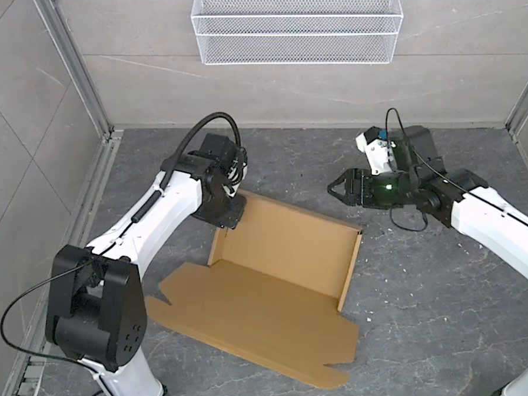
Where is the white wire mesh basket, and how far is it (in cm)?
(232, 23), 91.9 cm
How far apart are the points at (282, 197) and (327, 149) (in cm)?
20.0
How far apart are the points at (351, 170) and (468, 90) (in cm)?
61.8
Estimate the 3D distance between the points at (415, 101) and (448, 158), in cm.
18.6
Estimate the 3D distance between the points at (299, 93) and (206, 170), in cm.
61.0
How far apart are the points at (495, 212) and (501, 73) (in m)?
0.72
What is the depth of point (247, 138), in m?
1.22
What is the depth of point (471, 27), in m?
1.04
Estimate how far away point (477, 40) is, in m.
1.07
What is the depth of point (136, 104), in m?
1.22
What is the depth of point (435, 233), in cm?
101.3
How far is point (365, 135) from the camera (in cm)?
79.9
